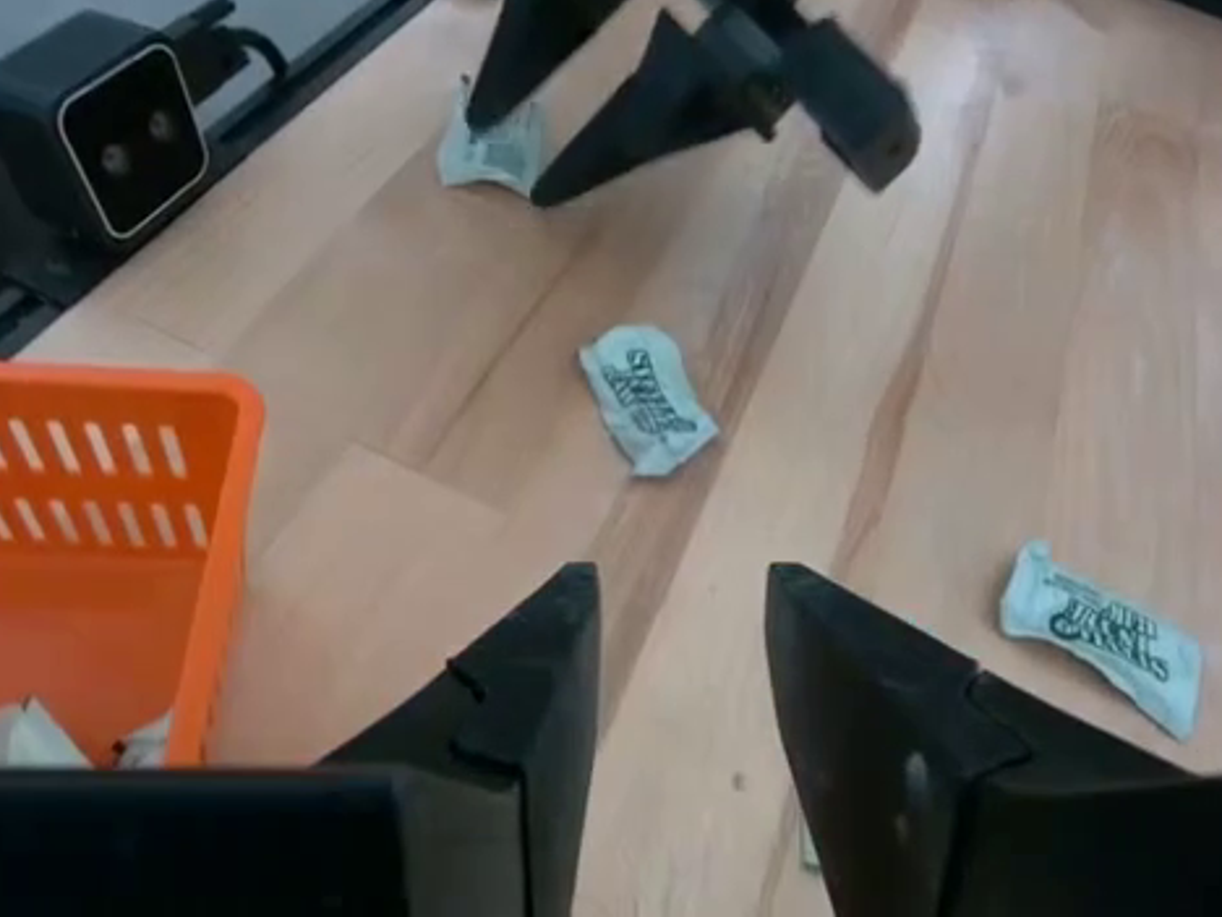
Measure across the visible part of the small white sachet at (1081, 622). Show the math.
True size ≈ 5.5 cm
Endpoints: (1011, 580), (1197, 692)
Size in the image = √((1197 - 1011)² + (692 - 580)²) = 217 px
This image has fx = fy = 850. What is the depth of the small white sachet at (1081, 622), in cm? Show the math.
Distance from the camera = focal length · true size / size in the image = 850 · 5.5 / 217 = 21.5 cm
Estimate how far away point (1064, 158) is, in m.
0.35
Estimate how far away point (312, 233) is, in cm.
26.1
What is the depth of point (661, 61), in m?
0.24
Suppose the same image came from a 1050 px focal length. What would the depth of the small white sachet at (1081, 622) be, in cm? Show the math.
Distance from the camera = focal length · true size / size in the image = 1050 · 5.5 / 217 = 26.6 cm
